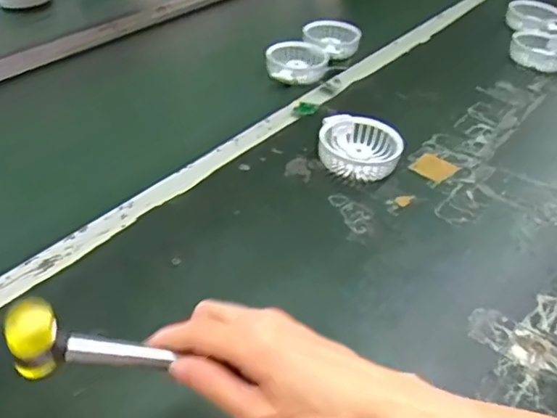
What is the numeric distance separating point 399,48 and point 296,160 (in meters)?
0.35

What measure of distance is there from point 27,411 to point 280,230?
0.26m

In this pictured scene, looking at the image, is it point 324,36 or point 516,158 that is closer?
point 516,158

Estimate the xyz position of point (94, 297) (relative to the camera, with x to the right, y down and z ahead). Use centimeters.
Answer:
(-15.0, 7.2, 46.8)

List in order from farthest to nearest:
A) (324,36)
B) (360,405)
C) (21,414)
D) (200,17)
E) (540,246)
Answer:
(200,17)
(324,36)
(540,246)
(21,414)
(360,405)

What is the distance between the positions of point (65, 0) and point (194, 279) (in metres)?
0.98

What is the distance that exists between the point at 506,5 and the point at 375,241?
2.024 ft

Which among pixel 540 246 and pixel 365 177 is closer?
pixel 540 246

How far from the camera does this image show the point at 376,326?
0.48 meters

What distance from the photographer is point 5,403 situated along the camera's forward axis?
1.331 ft

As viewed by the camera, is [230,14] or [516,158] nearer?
[516,158]

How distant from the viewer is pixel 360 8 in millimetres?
1466

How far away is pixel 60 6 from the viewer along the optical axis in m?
1.23

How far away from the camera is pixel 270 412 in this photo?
0.989 ft

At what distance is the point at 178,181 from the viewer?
61.6cm

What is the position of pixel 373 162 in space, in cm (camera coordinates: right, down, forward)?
(10.5, -5.2, 63.8)

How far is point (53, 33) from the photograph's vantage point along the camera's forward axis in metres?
1.10

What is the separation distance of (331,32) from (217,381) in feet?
2.37

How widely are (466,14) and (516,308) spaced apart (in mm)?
599

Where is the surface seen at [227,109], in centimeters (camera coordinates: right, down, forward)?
(-12.6, -24.5, 140.7)

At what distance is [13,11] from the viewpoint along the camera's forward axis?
1.02 metres

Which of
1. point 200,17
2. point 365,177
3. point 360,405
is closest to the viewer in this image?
point 360,405

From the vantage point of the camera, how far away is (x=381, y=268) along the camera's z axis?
1.709ft
